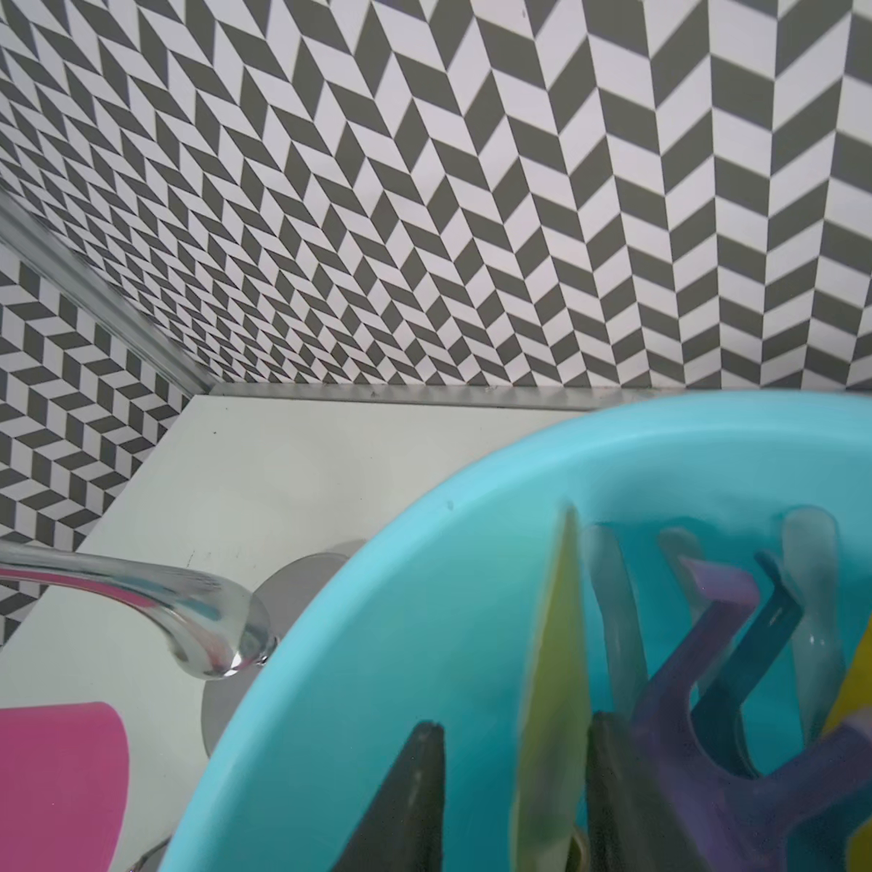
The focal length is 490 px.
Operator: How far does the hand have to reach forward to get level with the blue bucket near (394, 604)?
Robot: Looks like 3.7 cm.
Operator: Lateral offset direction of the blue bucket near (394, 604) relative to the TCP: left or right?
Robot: Left, judging by the image.
